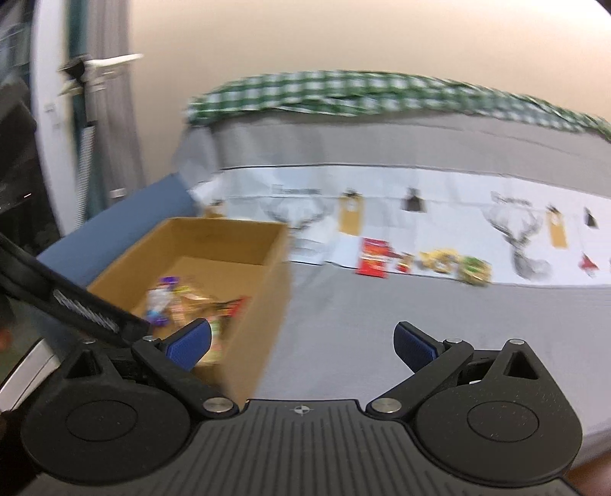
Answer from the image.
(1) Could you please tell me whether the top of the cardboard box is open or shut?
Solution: Open
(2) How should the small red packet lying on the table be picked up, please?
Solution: Gently, without crushing it
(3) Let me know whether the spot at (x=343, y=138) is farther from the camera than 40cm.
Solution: Yes.
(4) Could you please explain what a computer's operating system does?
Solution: It manages the computer's hardware and lets other programs run.
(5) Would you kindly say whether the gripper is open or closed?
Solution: Open
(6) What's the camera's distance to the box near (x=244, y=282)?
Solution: 54.1cm.
